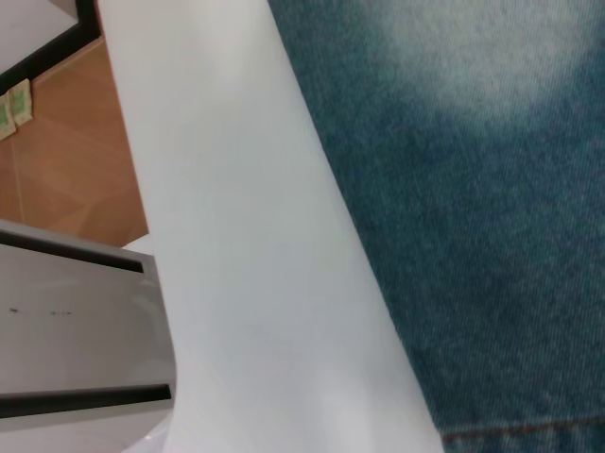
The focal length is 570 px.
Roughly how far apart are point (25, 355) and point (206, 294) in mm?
304

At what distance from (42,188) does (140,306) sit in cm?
81.7

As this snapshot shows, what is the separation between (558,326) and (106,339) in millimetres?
477

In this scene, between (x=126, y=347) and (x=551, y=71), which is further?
(x=126, y=347)

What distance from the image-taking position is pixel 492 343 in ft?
0.655

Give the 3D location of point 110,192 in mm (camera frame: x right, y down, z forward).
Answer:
(-430, -78, 1246)

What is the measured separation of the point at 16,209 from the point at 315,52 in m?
1.285

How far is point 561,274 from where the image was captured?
198 mm

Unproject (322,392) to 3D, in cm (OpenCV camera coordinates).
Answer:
(0.5, 6.3, 22.0)

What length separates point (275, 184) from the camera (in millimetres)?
245

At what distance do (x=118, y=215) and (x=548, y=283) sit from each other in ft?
3.731

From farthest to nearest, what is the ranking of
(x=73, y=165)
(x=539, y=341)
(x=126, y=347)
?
(x=73, y=165), (x=126, y=347), (x=539, y=341)

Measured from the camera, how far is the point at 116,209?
1.231 meters

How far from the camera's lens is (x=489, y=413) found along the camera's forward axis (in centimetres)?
19.4

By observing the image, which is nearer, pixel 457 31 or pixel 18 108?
pixel 457 31

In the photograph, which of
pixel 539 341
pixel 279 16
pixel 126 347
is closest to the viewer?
pixel 539 341

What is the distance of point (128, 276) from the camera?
65.1 centimetres

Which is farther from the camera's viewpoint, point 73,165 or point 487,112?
point 73,165

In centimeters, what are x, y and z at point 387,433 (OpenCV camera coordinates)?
(2.8, 7.5, 20.8)

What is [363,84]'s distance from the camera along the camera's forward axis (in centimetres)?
23.8

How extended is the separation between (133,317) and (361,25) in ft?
1.553

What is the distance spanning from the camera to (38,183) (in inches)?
52.35

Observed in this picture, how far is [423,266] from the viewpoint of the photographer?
0.214 meters
